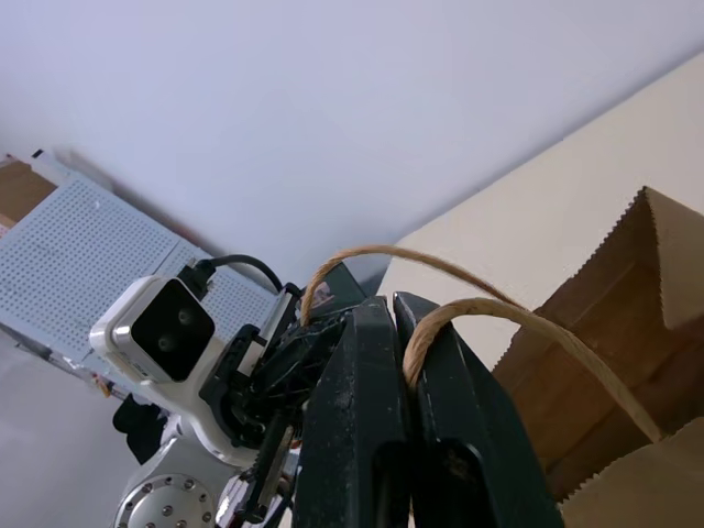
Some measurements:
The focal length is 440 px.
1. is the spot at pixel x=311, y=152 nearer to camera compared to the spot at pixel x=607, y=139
no
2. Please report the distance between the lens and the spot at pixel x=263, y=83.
Maybe 28.2 inches.
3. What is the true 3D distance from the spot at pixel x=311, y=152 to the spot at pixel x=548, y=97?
About 15.9 inches apart.
